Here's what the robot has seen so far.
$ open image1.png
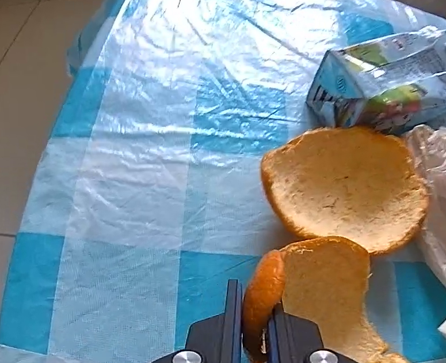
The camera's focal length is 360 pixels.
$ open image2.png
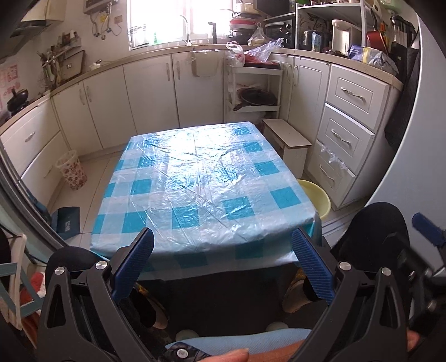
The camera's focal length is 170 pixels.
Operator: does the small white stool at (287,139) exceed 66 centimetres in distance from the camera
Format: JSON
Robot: {"value": true}
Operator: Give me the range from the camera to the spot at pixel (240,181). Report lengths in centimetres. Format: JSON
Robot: {"value_cm": 41.2}
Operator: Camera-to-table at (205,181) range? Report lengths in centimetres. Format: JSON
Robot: {"value_cm": 41.3}
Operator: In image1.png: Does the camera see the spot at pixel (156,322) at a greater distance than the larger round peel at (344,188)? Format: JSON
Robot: {"value": false}
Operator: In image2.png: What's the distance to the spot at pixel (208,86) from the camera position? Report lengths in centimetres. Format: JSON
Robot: {"value_cm": 114.0}
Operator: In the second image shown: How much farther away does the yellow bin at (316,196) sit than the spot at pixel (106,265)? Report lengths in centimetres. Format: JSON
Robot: {"value_cm": 56.7}
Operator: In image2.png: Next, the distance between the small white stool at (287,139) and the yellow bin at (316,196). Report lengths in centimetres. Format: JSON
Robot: {"value_cm": 41.0}
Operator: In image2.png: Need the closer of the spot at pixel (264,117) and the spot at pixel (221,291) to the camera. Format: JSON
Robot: {"value": "spot at pixel (221,291)"}
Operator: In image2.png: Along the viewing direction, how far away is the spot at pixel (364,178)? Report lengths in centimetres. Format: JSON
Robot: {"value_cm": 63.1}
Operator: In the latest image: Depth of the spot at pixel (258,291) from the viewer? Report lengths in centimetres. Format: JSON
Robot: {"value_cm": 56.3}
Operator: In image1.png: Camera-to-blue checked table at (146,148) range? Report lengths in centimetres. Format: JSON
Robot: {"value_cm": 18.3}
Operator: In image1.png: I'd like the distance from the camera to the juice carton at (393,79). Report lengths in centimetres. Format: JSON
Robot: {"value_cm": 18.6}
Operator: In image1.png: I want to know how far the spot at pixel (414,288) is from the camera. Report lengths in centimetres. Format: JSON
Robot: {"value_cm": 16.0}
